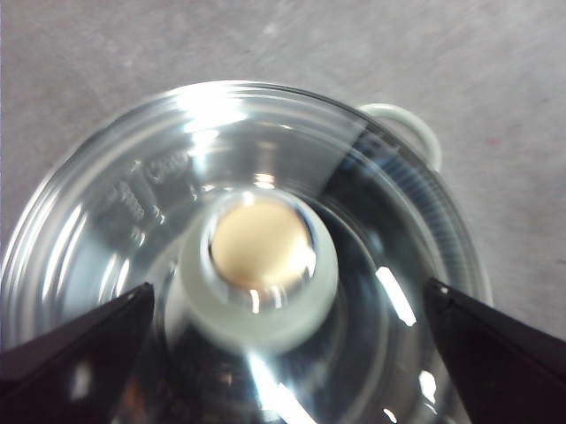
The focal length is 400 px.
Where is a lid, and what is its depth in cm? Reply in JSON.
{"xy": [240, 256], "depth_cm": 16.0}
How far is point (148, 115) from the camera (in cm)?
24.0
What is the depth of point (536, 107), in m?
0.449
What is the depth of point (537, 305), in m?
0.365
